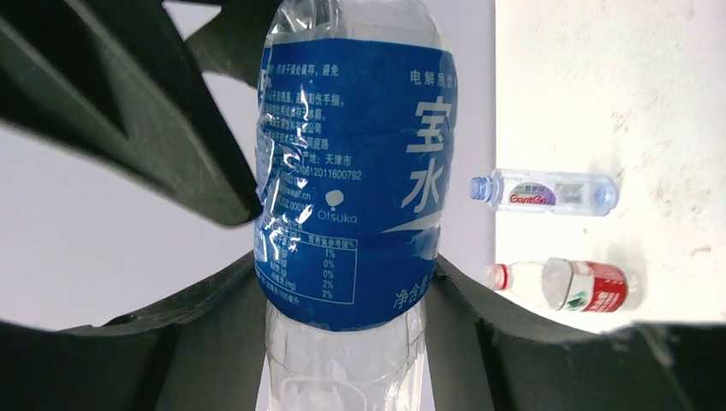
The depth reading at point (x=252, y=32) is 159 mm.
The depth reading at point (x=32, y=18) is 74 mm.
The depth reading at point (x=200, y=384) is 59 mm.
